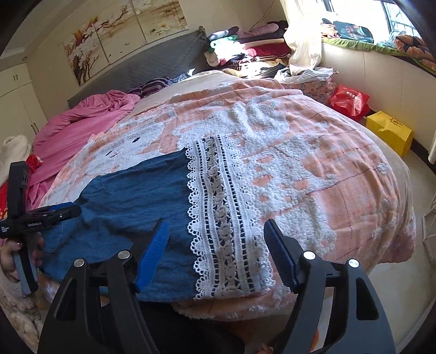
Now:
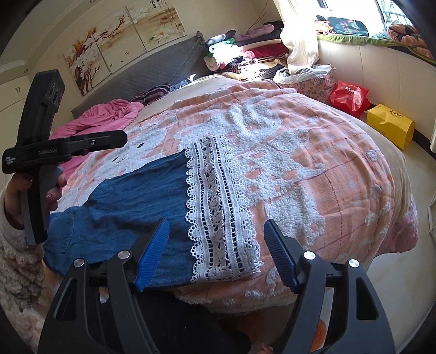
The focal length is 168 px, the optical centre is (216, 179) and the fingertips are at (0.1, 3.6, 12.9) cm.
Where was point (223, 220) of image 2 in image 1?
[232, 235]
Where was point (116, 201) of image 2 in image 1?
[108, 202]
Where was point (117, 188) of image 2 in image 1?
[109, 187]
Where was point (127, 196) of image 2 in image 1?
[120, 197]
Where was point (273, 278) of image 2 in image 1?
[279, 293]
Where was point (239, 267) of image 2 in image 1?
[249, 288]
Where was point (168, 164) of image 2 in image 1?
[167, 164]
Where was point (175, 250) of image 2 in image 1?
[176, 264]
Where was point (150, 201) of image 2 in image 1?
[145, 206]
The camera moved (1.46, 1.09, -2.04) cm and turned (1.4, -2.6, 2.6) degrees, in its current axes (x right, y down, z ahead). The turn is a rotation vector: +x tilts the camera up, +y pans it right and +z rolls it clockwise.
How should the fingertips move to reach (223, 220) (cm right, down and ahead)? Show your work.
In image 1: (232, 235)
Lens distortion: small
Corrected for the turn = (232, 235) rotated by (-1.4, 2.6, -2.6) degrees = (243, 239)
Parallax in x = 243 - 223 = 20 px
Pixels from centre = 243 - 216 = 27 px
Depth = (focal length · move right - pixels from centre · move ahead) / parallax = (168 · 1.46 - 27 · (-2.04)) / 20 = (245.28 - (-55.08)) / 20 = 300.36 / 20 = 15.0 cm
Right of the camera = (x - centre x) · depth / focal length = (223 - 216) · 15.0 / 168 = 0.6 cm
Down from the camera = (y - centre y) · depth / focal length = (220 - 179) · 15.0 / 168 = 3.7 cm
From the fingertips = (right, down, depth) - fingertips = (0.6, 3.7, 15.0) - (0.1, 3.6, 12.9) = (0.5, 0.1, 2.1) cm
Between the fingers? no
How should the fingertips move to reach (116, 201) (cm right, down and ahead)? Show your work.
In image 1: (108, 202)
Lens distortion: too large to triangulate
Depth ≈ 25.4 cm
Right of the camera ≈ -17.5 cm
Down from the camera ≈ 3.9 cm
From the fingertips = (right, down, depth) - fingertips = (-17.5, 3.9, 25.4) - (0.1, 3.6, 12.9) = (-17.6, 0.3, 12.5) cm
Between the fingers? no
